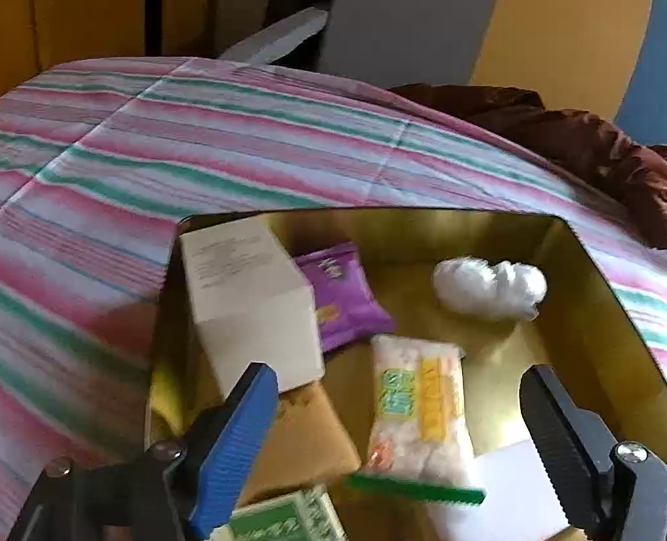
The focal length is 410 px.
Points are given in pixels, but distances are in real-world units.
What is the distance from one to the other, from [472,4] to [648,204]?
2.154 feet

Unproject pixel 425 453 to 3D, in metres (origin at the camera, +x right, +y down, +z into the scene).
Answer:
(0.039, 0.083, 0.166)

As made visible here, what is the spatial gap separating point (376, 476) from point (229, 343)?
3.32 inches

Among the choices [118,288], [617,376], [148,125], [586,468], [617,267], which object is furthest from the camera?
[148,125]

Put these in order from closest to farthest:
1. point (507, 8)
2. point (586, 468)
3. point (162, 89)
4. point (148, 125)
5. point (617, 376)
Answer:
point (586, 468), point (617, 376), point (148, 125), point (162, 89), point (507, 8)

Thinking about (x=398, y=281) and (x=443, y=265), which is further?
(x=398, y=281)

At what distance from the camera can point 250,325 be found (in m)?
0.160

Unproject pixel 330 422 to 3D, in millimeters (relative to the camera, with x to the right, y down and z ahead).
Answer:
(-3, 68, 175)

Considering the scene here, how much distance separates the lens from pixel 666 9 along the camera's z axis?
0.574 meters

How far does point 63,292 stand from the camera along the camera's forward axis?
0.803 ft

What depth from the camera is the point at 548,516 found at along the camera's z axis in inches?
5.98

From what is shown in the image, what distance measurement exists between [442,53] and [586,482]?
3.117 ft

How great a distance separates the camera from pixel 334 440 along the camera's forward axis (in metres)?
0.168

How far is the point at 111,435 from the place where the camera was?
18.9 centimetres

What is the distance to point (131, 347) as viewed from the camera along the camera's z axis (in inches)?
8.95

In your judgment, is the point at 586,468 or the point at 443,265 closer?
the point at 586,468

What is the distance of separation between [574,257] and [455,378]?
138 mm

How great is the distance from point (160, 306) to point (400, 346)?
0.434 feet

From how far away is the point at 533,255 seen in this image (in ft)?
0.961

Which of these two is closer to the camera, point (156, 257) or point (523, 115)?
point (156, 257)

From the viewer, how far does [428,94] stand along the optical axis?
65.5cm

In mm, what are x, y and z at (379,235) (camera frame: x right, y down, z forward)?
(30, -23, 270)

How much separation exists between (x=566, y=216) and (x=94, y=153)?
0.489m
